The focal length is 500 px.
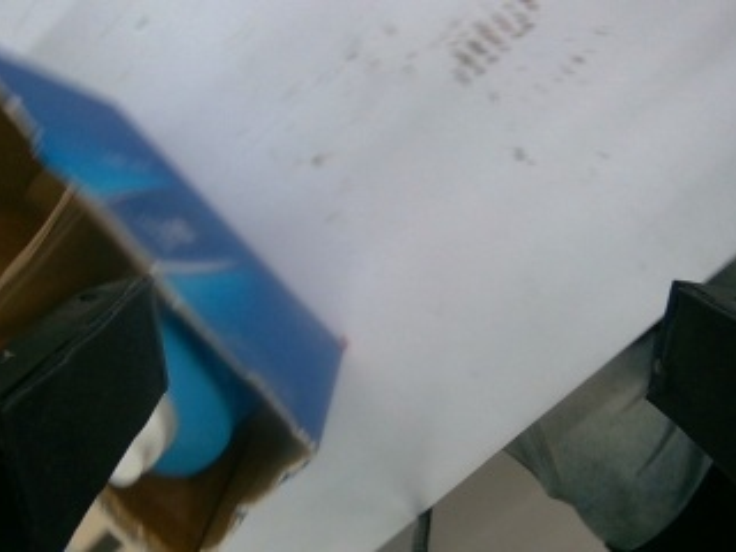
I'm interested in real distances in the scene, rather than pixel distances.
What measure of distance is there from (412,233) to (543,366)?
0.464 ft

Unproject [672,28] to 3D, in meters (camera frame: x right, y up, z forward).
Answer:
(0.208, 0.169, 0.344)

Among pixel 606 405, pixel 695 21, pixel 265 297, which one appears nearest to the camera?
pixel 265 297

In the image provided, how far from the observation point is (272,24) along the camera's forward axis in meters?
0.342

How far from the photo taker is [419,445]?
387mm

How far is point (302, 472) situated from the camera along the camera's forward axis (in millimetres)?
391

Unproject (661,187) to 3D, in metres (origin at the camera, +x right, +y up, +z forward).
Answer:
(0.209, 0.063, 0.359)

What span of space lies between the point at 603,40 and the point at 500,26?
0.236 feet

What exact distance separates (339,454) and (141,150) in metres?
0.262

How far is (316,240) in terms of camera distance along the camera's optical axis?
14.33 inches

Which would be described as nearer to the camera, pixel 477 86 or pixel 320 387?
pixel 320 387

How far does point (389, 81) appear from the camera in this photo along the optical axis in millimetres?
348

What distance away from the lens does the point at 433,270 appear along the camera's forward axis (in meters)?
0.367

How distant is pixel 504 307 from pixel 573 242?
0.222 ft

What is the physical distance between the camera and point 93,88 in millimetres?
348

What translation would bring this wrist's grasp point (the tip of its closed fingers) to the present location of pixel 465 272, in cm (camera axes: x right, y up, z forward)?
(6.4, 1.0, 25.4)

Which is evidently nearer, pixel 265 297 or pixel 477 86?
pixel 265 297

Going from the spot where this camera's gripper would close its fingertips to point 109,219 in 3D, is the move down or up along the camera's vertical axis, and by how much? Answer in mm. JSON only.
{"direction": "up", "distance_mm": 31}

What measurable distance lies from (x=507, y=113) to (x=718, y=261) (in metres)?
0.189

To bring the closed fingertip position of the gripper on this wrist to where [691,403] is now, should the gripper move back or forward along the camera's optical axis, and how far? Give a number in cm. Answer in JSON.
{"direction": "back", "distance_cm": 2.8}

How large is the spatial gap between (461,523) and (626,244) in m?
0.940

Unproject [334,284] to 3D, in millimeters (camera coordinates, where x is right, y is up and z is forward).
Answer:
(-25, -6, 369)

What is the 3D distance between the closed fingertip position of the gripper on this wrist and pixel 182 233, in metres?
0.190

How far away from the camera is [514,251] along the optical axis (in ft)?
1.198

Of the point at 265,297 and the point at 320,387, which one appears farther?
the point at 265,297

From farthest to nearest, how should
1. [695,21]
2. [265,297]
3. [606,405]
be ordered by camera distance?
[606,405]
[695,21]
[265,297]

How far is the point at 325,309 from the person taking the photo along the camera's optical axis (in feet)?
1.218
